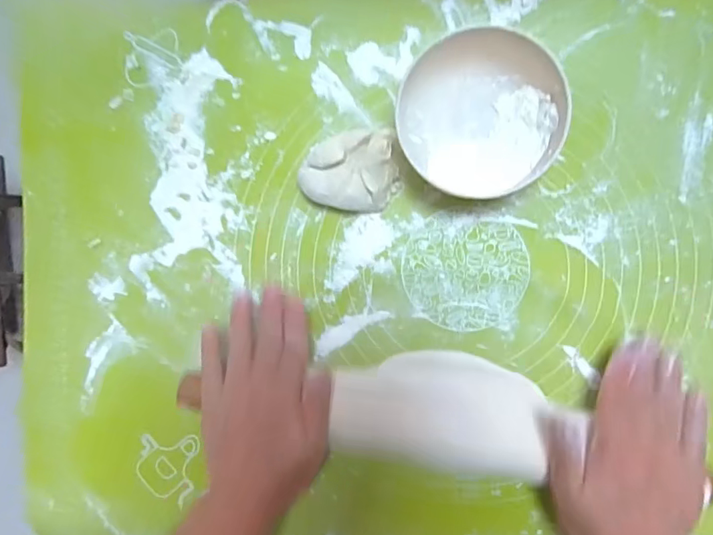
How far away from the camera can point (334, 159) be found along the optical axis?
14.16 inches

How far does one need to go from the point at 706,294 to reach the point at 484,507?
22.6cm

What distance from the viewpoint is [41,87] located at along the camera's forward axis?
0.413 meters

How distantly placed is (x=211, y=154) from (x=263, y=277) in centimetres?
10.5

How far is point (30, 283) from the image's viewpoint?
1.380 feet

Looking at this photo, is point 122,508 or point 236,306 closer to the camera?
point 236,306

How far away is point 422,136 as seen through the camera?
37.6 centimetres

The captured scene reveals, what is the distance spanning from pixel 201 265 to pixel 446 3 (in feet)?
0.901

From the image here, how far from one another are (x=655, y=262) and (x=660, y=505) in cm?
16.5

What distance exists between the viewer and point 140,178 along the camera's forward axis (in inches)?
16.13

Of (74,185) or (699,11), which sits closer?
(699,11)

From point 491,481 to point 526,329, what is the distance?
11.7 cm

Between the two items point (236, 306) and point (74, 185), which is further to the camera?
point (74, 185)

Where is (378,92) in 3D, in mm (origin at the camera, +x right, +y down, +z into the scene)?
(17, -134, 392)

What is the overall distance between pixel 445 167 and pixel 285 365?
18.3 centimetres

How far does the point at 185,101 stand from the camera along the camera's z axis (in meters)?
0.402

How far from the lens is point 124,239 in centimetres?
41.0

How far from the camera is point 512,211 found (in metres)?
0.385

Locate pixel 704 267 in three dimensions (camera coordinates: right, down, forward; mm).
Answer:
(253, 0, 372)

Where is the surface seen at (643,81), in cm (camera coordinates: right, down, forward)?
(20.9, -13.6, 37.4)

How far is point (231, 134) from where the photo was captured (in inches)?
15.83
